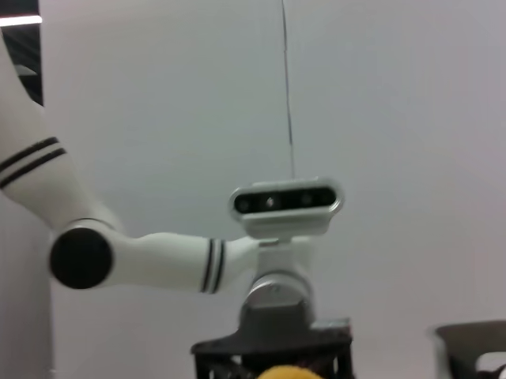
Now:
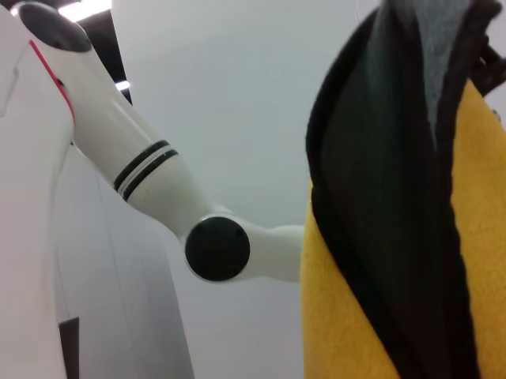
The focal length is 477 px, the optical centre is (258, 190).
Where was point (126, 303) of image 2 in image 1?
[10, 254]
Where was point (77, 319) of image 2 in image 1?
out of view
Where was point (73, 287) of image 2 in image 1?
out of view
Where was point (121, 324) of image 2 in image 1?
[1, 274]
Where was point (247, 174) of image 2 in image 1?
[150, 167]
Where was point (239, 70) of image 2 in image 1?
[162, 61]
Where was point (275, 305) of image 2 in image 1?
[152, 300]
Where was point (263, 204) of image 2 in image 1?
[160, 200]
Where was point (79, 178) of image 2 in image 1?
out of view
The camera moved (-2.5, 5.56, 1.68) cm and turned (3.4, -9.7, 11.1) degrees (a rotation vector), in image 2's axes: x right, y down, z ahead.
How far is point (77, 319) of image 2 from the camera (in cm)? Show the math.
Match in image 1: out of view, so can't triangulate
Depth ≈ 103.5 cm
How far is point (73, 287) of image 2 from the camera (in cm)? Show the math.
Match in image 1: out of view, so can't triangulate
Depth ≈ 213.5 cm
